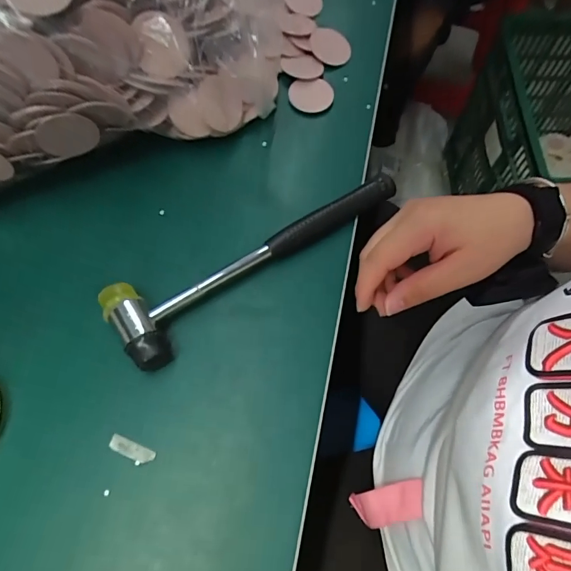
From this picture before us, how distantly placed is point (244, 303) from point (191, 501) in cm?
15.3

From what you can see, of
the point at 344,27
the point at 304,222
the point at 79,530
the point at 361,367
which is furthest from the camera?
the point at 344,27

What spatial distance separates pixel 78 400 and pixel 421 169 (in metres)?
1.01

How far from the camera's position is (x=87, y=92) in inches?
12.99

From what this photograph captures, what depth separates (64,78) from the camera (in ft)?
1.05

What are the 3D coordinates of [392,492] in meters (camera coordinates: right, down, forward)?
(0.096, 0.186, 0.358)

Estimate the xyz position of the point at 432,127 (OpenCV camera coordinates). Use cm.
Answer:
(38.7, -40.8, 111.7)

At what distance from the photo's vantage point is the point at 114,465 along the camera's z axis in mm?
303

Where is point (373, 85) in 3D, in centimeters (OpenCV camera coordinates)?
(18.3, -40.9, 89.7)

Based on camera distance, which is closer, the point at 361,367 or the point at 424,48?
the point at 361,367

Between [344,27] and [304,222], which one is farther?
[344,27]

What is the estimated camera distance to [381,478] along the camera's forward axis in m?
0.39

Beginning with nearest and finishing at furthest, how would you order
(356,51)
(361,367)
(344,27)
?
(361,367) → (344,27) → (356,51)

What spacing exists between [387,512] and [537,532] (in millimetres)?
178

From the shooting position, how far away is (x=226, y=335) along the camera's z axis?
1.102 ft

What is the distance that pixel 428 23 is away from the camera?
2.425 feet

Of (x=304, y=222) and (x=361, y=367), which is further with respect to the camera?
(x=361, y=367)

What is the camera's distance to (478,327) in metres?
0.43

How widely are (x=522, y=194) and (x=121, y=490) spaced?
14.29 inches

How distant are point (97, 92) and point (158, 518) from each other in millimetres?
312

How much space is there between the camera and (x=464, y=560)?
254 millimetres

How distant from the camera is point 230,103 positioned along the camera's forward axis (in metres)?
0.40

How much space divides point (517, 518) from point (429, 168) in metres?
1.04
